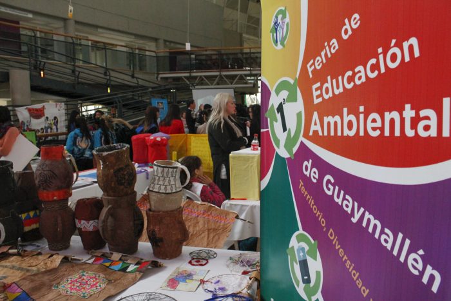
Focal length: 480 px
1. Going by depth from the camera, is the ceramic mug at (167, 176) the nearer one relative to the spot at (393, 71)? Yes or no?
no
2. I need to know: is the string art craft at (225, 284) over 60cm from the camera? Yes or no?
yes
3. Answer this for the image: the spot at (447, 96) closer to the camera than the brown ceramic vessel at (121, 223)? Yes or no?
yes
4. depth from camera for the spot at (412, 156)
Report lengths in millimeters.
750mm
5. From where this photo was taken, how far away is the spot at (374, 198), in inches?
31.6in
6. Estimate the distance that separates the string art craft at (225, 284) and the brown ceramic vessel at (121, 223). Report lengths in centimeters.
33.6cm
